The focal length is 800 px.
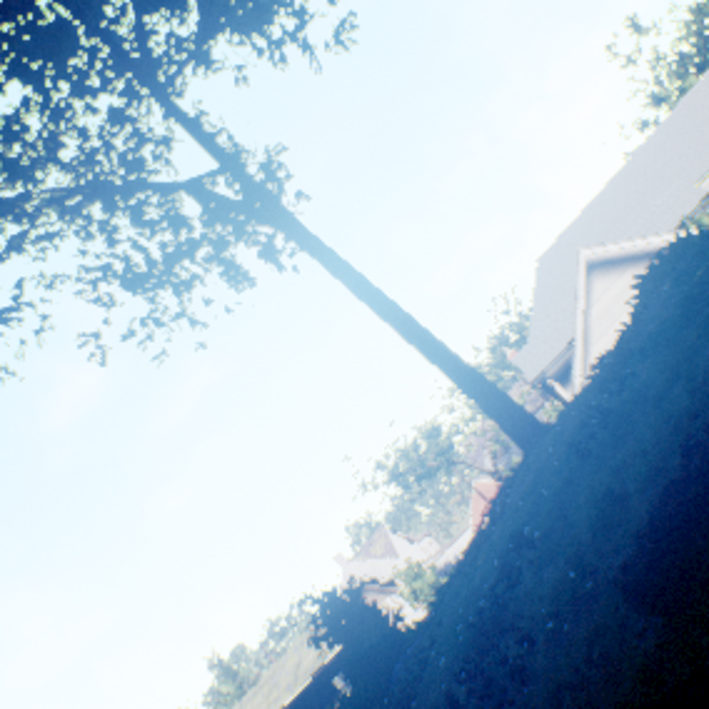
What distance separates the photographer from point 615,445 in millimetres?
8773

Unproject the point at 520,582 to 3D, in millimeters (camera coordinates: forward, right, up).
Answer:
(9214, 1847, -2543)

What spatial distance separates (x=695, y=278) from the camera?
9.44m

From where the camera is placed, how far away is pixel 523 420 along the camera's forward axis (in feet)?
61.1

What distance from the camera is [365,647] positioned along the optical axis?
2372cm

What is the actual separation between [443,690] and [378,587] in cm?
4561

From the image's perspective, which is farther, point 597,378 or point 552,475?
point 597,378

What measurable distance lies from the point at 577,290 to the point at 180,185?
66.5 feet

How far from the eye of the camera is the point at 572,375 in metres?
34.0

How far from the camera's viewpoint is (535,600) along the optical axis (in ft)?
27.9

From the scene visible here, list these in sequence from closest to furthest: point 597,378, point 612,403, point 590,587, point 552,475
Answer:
1. point 590,587
2. point 612,403
3. point 552,475
4. point 597,378

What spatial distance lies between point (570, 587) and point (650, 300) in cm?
504

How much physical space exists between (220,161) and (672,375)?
1373 cm

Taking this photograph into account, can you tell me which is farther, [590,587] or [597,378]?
[597,378]

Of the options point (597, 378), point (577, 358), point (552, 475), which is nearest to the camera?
point (552, 475)

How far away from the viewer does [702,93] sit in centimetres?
4709

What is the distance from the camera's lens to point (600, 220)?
47.4 meters

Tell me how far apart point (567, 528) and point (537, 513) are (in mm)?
1576

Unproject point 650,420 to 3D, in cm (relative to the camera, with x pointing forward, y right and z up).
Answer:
(824, 297, -65)

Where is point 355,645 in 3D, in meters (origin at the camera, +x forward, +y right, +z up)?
(24.93, 0.00, -8.82)

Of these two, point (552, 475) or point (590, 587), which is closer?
point (590, 587)

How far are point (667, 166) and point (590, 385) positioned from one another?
38.3 meters

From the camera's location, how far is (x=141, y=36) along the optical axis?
1902 centimetres
